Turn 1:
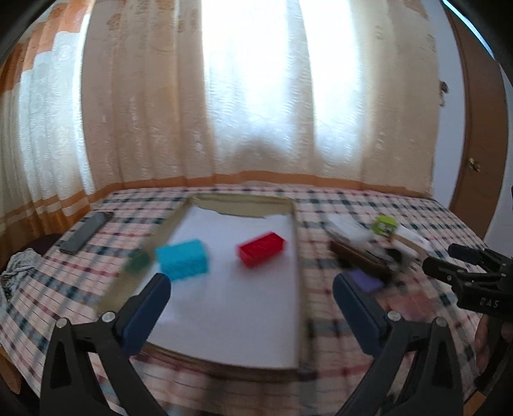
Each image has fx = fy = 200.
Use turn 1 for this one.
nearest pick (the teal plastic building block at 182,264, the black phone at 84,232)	teal plastic building block
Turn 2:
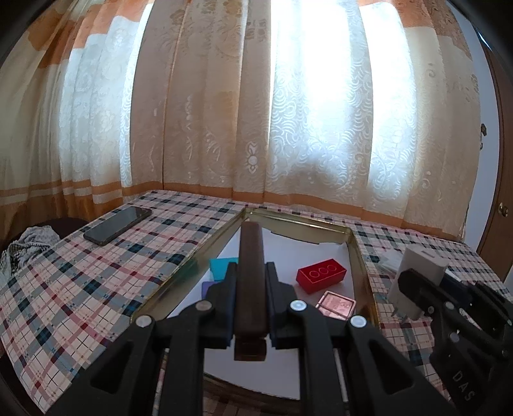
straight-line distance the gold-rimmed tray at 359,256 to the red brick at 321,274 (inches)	2.5
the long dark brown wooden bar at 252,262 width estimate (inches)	0.6
